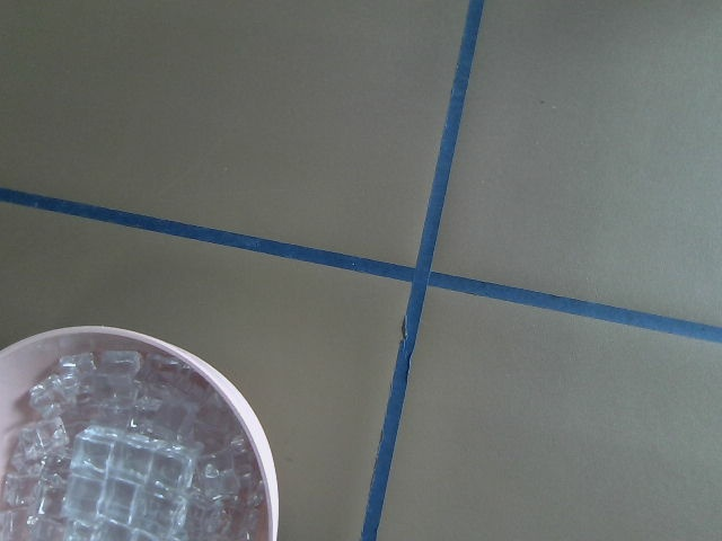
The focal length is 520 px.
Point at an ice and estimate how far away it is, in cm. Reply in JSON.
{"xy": [20, 487], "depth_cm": 32.0}
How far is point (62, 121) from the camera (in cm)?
39.2
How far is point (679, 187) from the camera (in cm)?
34.7
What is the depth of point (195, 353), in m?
0.367
